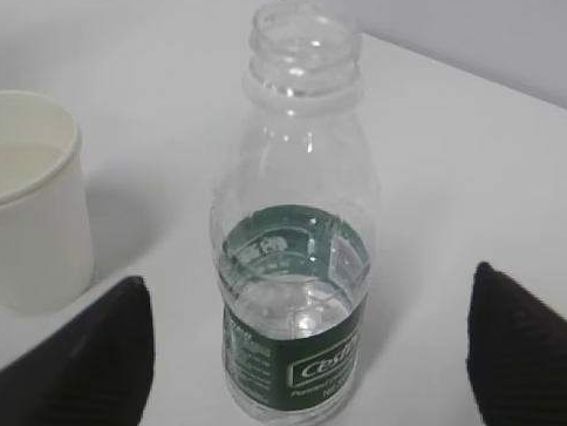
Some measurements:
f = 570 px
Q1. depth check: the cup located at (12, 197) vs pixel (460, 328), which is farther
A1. Pixel (460, 328).

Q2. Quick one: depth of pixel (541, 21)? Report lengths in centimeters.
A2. Around 40.2 cm.

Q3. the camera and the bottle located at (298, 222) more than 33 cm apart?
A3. No.

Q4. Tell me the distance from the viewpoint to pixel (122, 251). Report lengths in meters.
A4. Around 0.327 m.

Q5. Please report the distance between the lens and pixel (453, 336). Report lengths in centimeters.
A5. Around 28.9 cm.

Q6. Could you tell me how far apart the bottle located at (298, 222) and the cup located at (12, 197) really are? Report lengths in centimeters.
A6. Around 12.1 cm.

